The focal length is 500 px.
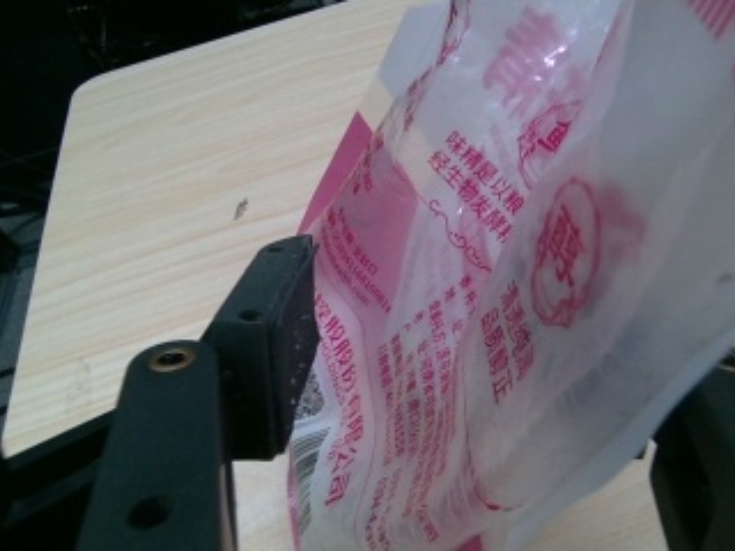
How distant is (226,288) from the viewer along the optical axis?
234mm

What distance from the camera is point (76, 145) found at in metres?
0.339

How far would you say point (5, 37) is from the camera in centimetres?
110.5

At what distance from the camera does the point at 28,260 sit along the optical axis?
4.060ft

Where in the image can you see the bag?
(545, 230)

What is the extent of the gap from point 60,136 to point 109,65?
385 millimetres

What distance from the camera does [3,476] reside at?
63mm

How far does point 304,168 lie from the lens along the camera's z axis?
0.280 m

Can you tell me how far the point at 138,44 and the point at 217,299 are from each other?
1726 mm

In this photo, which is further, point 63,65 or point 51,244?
point 63,65

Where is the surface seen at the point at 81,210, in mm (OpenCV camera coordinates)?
(-163, -38, 292)

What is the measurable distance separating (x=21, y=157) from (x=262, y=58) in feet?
3.678

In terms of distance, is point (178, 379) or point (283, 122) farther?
point (283, 122)

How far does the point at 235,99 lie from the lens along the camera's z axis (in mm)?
341

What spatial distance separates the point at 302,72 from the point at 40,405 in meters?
0.256

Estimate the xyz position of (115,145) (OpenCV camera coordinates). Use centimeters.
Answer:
(-16.3, -8.4, 33.1)

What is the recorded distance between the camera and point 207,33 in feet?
4.845

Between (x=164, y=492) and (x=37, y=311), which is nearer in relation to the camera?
(x=164, y=492)
